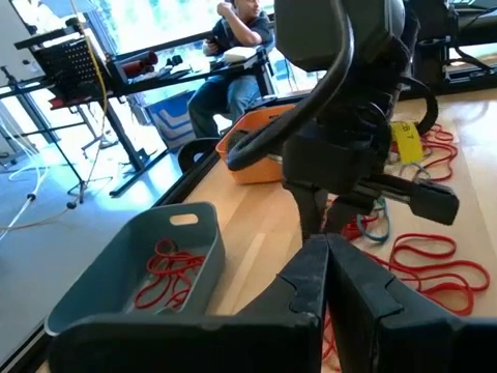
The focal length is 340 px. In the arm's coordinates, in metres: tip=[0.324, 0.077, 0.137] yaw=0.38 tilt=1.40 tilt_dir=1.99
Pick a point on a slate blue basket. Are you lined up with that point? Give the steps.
Slate blue basket: at (109, 284)
Going straight down, the gripper lands: below the picture
Error right in the picture ~ -0.225 m
Error up in the picture ~ 0.145 m
Picture right, in the arm's axes = (cos(yaw), sin(yaw)) = (cos(0.38), sin(0.38)) = (0.929, 0.371)
Picture up, in the arm's axes = (-sin(yaw), cos(yaw)) = (-0.371, 0.929)
Move = error right * picture right + error up * picture up = -0.225 * (0.929, 0.371) + 0.145 * (-0.371, 0.929) = (-0.263, 0.051) m
Goal = tip + move = (0.324, 0.077) + (-0.263, 0.051) = (0.061, 0.128) m
Distance to move = sqrt((-0.263)**2 + 0.051**2) = 0.268 m
Lined up (within 0.02 m)? 0.268 >= 0.02, so no
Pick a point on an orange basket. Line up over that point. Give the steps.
Orange basket: at (265, 171)
Going straight down, the gripper lands: below the picture
Error right in the picture ~ -0.085 m
Error up in the picture ~ 0.326 m
Picture right, in the arm's axes = (cos(yaw), sin(yaw)) = (cos(0.38), sin(0.38)) = (0.929, 0.371)
Picture up, in the arm's axes = (-sin(yaw), cos(yaw)) = (-0.371, 0.929)
Move = error right * picture right + error up * picture up = -0.085 * (0.929, 0.371) + 0.326 * (-0.371, 0.929) = (-0.200, 0.271) m
Goal = tip + move = (0.324, 0.077) + (-0.200, 0.271) = (0.124, 0.348) m
Distance to move = sqrt((-0.200)**2 + 0.271**2) = 0.337 m
Lined up to begin with (within 0.02 m)? 0.337 >= 0.02, so no
